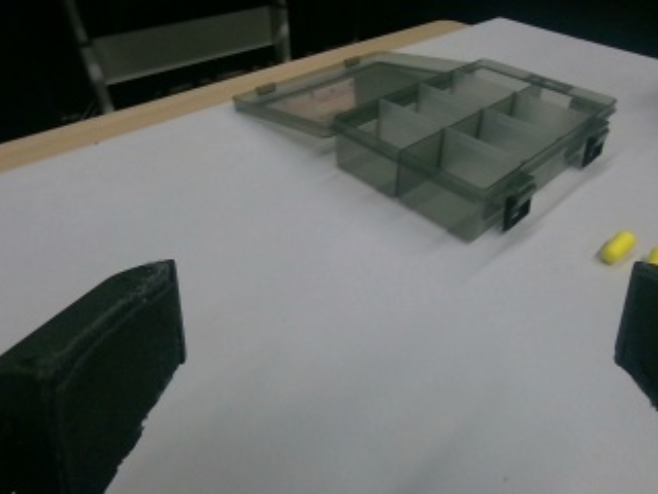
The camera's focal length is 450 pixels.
depth of the box at 469,151
Give it in millimeters. No need to be exact. roughly 300 millimeters
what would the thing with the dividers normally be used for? Sorting and storing small parts
Tell me the distance between the box at 469,151 and the point at 91,344. Give it in millimeters. No need to be exact. roughly 282 millimeters
Estimate the distance from the camera to the point at 644,175. Give it in millimeters. No need to be exact. roughly 337 millimeters
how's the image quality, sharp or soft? It's a bit soft and grainy, with a dark background.
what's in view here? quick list Clear grey compartment box, small yellow pieces, white tabletop, dark gripper fingers
